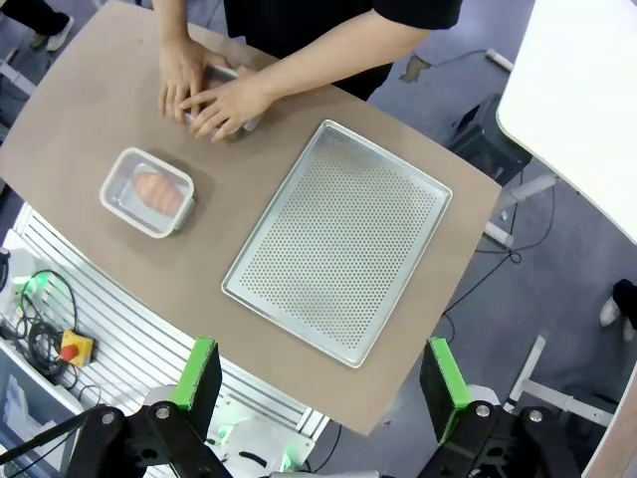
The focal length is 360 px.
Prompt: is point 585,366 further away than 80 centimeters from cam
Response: yes

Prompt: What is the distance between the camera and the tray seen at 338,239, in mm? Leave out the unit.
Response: 693

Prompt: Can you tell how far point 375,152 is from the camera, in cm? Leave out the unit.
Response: 71.5

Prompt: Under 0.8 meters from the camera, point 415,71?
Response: no

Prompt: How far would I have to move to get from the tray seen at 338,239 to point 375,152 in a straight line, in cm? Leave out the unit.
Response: 19.6

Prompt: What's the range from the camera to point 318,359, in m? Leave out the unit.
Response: 0.667

